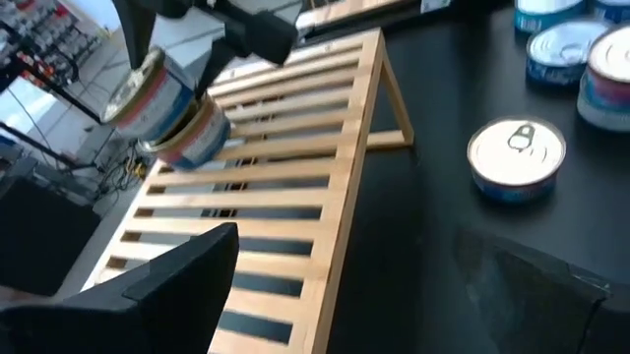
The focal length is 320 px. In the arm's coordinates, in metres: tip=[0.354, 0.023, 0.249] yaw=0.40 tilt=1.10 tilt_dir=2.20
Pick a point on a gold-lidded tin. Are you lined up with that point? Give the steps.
Gold-lidded tin: pixel (152, 98)
Spot straight below the gripper: below the picture
Gap right in the picture ≈ -0.163 m
Gap up in the picture ≈ 0.168 m
Picture right, in the arm's axes = (cos(yaw), sin(yaw)) = (cos(0.40), sin(0.40)) = (0.921, 0.389)
Picture up, in the arm's axes = (-sin(yaw), cos(yaw)) = (-0.389, 0.921)
Move = gap right × picture right + gap up × picture up = -0.163 × (0.921, 0.389) + 0.168 × (-0.389, 0.921) = (-0.215, 0.091) m
Target = tip + move = (0.354, 0.023) + (-0.215, 0.091) = (0.139, 0.114) m
Distance to move = √((-0.215)² + 0.091²) = 0.233 m
Lined up (within 0.02 m)? 0.233 ≥ 0.02, so no
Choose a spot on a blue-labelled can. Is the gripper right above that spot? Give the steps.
Blue-labelled can: pixel (517, 147)
Spot straight below the gripper: below the picture
Gap right in the picture ≈ 0.123 m
Gap up in the picture ≈ 0.181 m
Picture right, in the arm's axes = (cos(yaw), sin(yaw)) = (cos(0.40), sin(0.40)) = (0.921, 0.389)
Picture up, in the arm's axes = (-sin(yaw), cos(yaw)) = (-0.389, 0.921)
Move = gap right × picture right + gap up × picture up = 0.123 × (0.921, 0.389) + 0.181 × (-0.389, 0.921) = (0.043, 0.215) m
Target = tip + move = (0.354, 0.023) + (0.043, 0.215) = (0.397, 0.238) m
Distance to move = √(0.043² + 0.215²) = 0.219 m
Lined up (within 0.02 m)? 0.219 ≥ 0.02, so no
